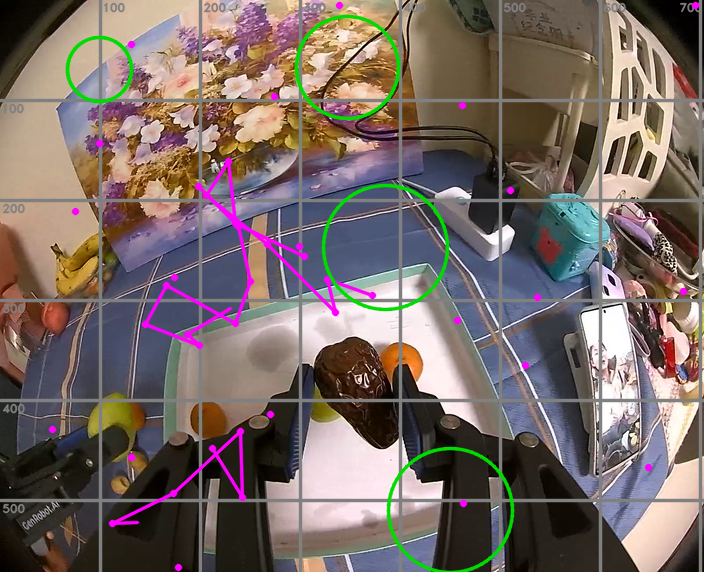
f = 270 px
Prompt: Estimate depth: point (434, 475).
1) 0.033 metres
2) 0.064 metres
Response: 2) 0.064 metres

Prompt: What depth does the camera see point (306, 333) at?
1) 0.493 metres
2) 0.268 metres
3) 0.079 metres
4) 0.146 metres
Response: 2) 0.268 metres

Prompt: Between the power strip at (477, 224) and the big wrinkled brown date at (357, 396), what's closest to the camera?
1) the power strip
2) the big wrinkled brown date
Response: 2) the big wrinkled brown date

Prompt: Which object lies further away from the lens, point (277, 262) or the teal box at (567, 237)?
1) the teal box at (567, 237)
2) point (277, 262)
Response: 2) point (277, 262)

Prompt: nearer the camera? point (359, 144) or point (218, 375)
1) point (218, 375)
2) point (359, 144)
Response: 1) point (218, 375)

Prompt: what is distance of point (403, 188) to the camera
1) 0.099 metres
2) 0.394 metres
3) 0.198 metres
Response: 2) 0.394 metres

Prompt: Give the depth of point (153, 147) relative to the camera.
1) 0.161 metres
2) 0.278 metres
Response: 2) 0.278 metres

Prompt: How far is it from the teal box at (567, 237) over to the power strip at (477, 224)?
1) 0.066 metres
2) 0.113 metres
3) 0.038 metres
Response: 2) 0.113 metres

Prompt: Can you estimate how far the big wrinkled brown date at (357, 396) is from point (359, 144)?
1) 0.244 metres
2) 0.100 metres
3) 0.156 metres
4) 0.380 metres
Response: 4) 0.380 metres

